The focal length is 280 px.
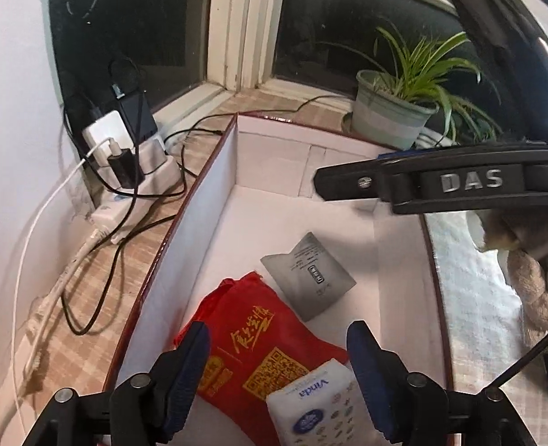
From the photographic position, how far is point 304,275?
0.835ft

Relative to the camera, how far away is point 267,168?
0.317 meters

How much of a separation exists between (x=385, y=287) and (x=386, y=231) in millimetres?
61

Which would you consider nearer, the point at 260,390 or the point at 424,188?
the point at 424,188

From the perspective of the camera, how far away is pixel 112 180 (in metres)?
0.270

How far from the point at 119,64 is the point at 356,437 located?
0.495m

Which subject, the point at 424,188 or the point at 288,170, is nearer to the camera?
the point at 424,188

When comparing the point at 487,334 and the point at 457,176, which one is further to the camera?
the point at 487,334

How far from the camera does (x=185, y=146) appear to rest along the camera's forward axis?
1.276ft

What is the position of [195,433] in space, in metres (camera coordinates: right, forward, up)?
(-0.057, 0.150, -0.147)

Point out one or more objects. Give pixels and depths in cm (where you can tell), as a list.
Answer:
- flat grey sachet [311,276]: 25.5 cm
- white cardboard box [211,206]
- folded red bag [256,350]: 16.2 cm
- white Vinda tissue pack [320,410]: 12.5 cm

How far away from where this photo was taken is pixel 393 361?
0.076 metres

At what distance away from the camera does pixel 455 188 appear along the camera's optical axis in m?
0.073

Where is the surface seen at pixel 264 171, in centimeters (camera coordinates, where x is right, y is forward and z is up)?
(-1.2, 32.0, 6.0)

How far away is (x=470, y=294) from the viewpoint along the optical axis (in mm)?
274

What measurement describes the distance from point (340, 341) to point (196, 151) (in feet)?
1.022

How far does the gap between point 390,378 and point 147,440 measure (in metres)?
0.070

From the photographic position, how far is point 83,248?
0.242 metres
